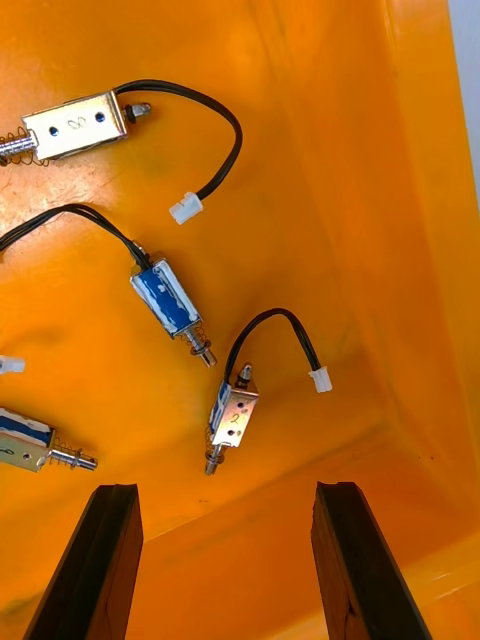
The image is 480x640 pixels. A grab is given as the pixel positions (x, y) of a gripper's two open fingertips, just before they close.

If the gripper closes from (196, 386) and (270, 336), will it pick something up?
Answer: No

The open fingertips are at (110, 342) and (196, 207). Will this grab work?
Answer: No

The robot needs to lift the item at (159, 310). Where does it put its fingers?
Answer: [[134, 329], [208, 266]]

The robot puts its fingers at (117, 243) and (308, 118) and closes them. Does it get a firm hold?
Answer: No

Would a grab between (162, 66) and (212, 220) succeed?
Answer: Yes

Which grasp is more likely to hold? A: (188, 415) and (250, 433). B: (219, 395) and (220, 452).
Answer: A

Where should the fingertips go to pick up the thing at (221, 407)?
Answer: [[192, 373], [271, 401]]

